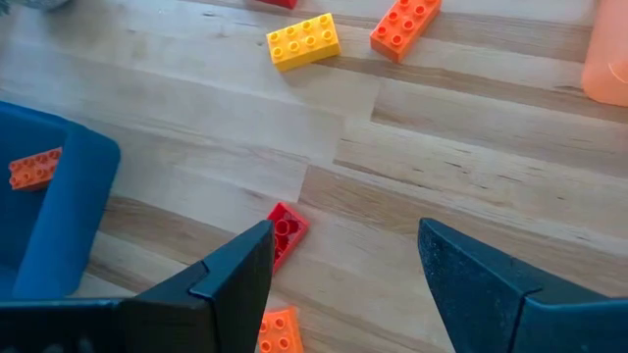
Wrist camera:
the pale orange bin at (604,75) relative to gripper (cm)	19 to the right, then 5 up, then 14 forward
gap fingertips the blue tray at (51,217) (cm)	30
the red block at (290,224) left or right of hand	left
TCP advance needed to reach the red block at (290,224) (cm)	15
